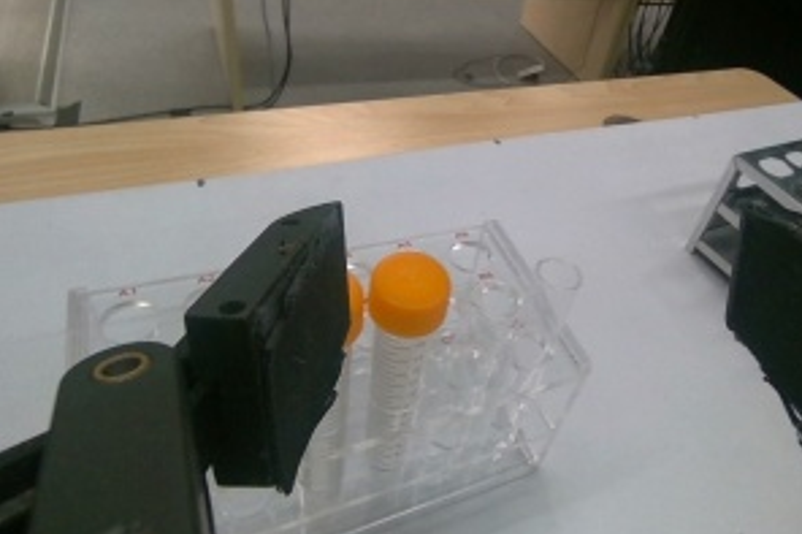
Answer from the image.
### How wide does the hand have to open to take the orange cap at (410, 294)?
0.7 inches

